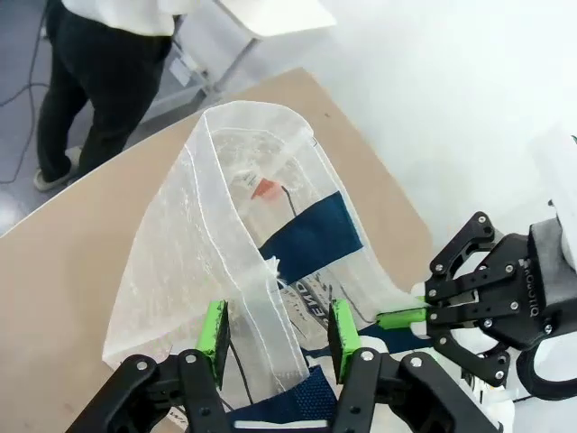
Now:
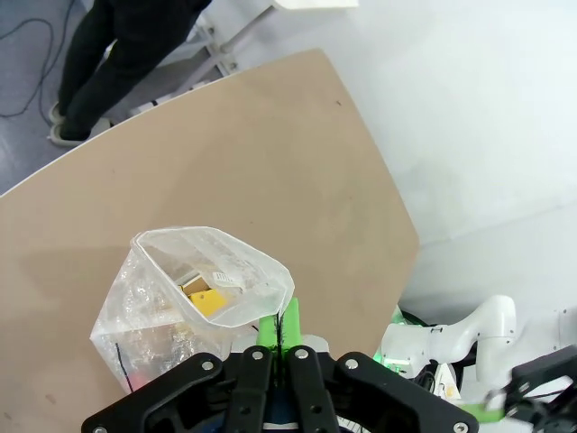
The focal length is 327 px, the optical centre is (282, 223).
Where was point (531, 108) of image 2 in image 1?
[521, 83]
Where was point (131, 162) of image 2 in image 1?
[125, 192]
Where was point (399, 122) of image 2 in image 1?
[397, 126]
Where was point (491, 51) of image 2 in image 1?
[470, 36]
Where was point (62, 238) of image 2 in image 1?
[67, 264]
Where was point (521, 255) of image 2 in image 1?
hidden
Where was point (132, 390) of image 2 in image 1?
hidden
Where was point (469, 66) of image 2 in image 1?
[452, 56]
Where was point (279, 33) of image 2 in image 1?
[267, 64]
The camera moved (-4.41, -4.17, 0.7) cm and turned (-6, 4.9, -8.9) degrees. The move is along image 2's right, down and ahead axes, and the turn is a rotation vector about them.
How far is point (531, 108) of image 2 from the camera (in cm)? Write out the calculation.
Match in image 1: (521, 83)
Lens distortion: too large to triangulate
Depth ≈ 84.9 cm
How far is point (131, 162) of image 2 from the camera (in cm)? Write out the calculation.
Match in image 1: (125, 192)
Lens distortion: too large to triangulate
Depth ≈ 35.6 cm
